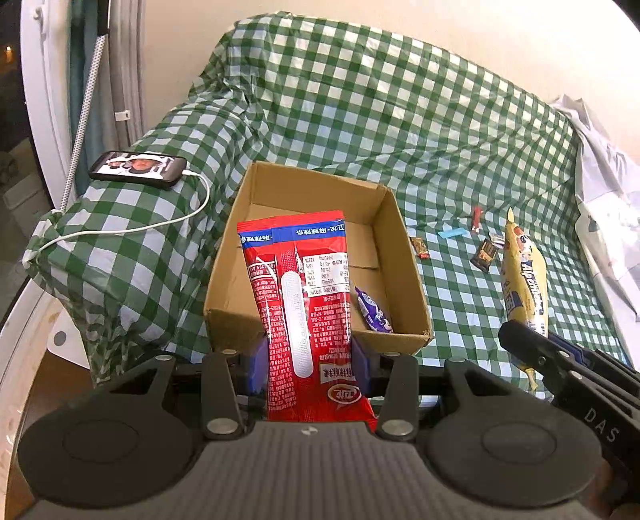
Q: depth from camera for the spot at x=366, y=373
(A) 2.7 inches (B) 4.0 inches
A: B
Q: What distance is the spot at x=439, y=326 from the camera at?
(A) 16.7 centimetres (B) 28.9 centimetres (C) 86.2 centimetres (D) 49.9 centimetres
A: D
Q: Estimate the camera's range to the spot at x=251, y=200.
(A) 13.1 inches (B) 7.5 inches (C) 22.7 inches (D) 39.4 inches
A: C
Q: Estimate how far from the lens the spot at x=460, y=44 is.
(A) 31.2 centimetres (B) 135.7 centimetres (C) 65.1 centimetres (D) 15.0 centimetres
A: C
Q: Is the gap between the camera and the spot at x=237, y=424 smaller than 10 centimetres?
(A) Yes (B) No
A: A
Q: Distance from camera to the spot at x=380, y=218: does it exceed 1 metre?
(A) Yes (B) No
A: B
